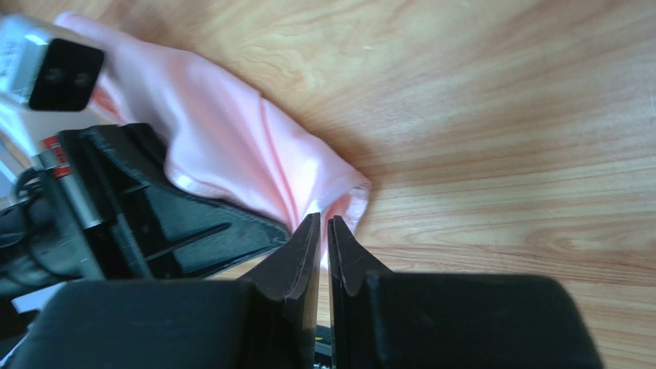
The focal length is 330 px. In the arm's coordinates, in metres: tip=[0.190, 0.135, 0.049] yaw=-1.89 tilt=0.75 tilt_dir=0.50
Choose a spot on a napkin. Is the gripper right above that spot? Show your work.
Napkin: pixel (231, 146)
Going straight down, the gripper lands at: (356, 197)
Error right in the image ≈ -0.073 m
Error up in the image ≈ 0.020 m
Image right, in the arm's axes = (cos(yaw), sin(yaw)) = (cos(-1.89), sin(-1.89)) = (-0.314, -0.949)
Image up, in the arm's axes = (-sin(yaw), cos(yaw)) = (0.949, -0.314)
Move = error right × image right + error up × image up = -0.073 × (-0.314, -0.949) + 0.020 × (0.949, -0.314) = (0.042, 0.063) m
New position = tip + move = (0.190, 0.135) + (0.042, 0.063) = (0.232, 0.198) m
Length of the move = √(0.042² + 0.063²) = 0.076 m
Lined up (within 0.02 m)? 0.076 ≥ 0.02, so no
